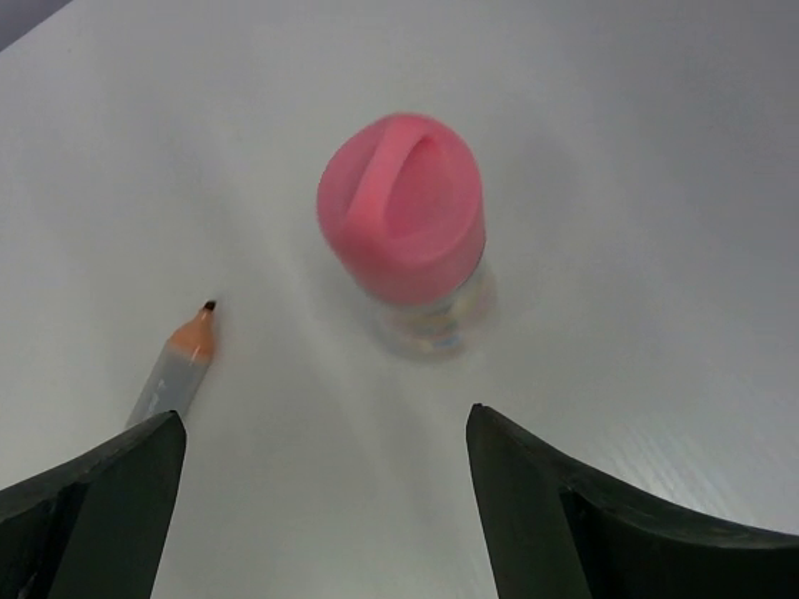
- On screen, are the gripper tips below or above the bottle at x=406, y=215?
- below
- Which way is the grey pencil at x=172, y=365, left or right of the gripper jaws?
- left
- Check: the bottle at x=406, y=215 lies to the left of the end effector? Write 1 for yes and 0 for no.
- 0
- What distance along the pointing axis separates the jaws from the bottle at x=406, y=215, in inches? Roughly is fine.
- roughly 1 inch
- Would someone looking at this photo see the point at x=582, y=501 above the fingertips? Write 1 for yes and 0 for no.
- 0
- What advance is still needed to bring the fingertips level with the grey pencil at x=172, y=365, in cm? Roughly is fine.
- roughly 8 centimeters
